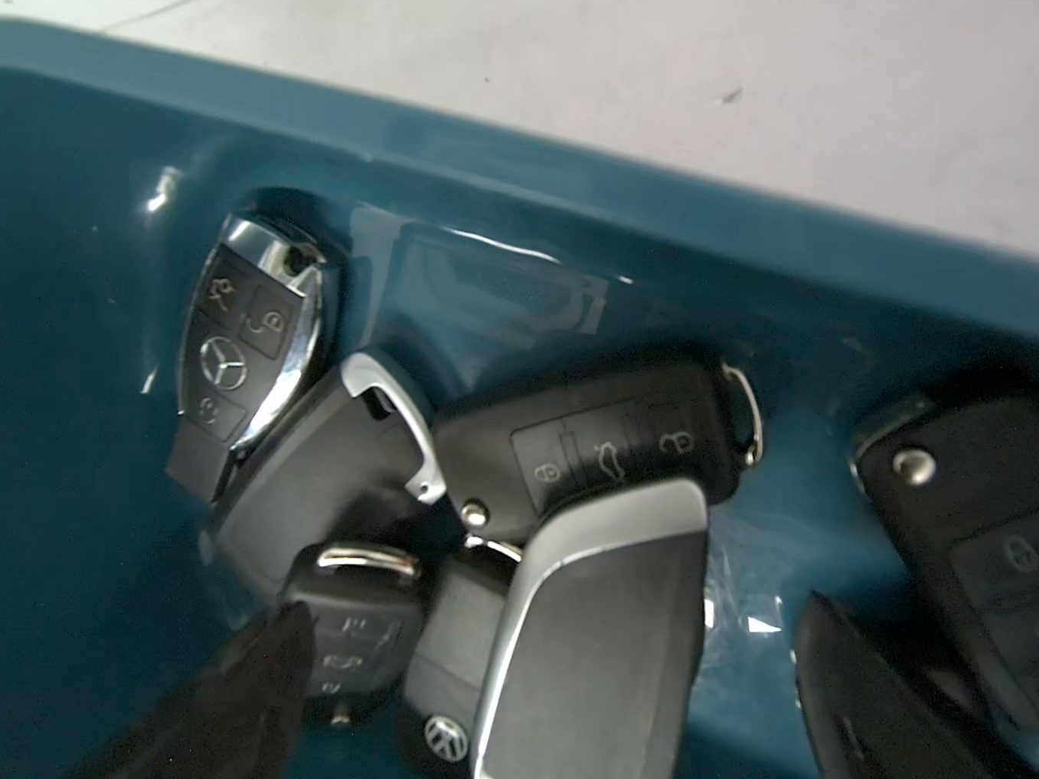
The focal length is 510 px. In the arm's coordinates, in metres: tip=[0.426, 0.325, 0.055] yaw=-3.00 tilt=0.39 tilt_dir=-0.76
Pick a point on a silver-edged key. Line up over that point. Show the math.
Silver-edged key: at (598, 634)
Spot straight below the gripper: (560, 622)
Gap right in the picture ~ 0.007 m
Gap up in the picture ~ -0.001 m
Picture right, in the arm's axes = (cos(yaw), sin(yaw)) = (cos(-3.00), sin(-3.00)) = (-0.990, -0.141)
Picture up, in the arm's axes = (-sin(yaw), cos(yaw)) = (0.141, -0.990)
Move = gap right * picture right + gap up * picture up = 0.007 * (-0.990, -0.141) + (-0.001) * (0.141, -0.990) = (-0.007, 0.000) m
New position = tip + move = (0.426, 0.325) + (-0.007, 0.000) = (0.419, 0.325) m
Length of the move = sqrt((-0.007)**2 + 0.000**2) = 0.007 m
Already lined up (within 0.02 m)? 0.007 < 0.02, so yes
